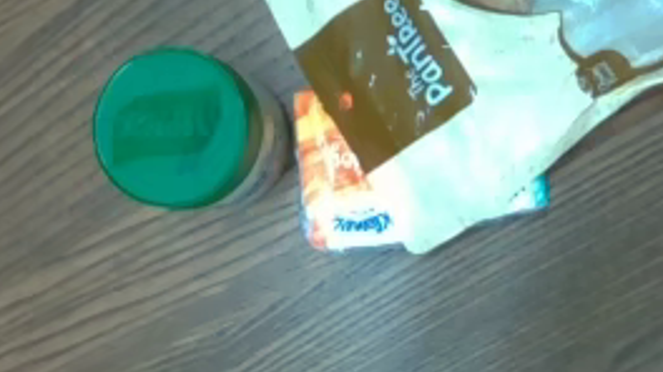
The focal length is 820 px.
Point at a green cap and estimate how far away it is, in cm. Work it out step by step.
Location: (179, 109)
Edges: (94, 128), (259, 128)
Size in the image = 259 − 94 = 165 px
True size ≈ 6.8 cm
Depth = focal length × true size / size in the image = 820 × 6.8 / 165 = 33.8 cm
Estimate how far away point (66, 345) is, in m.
0.420
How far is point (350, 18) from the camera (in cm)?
37.1
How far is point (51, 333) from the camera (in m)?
0.421
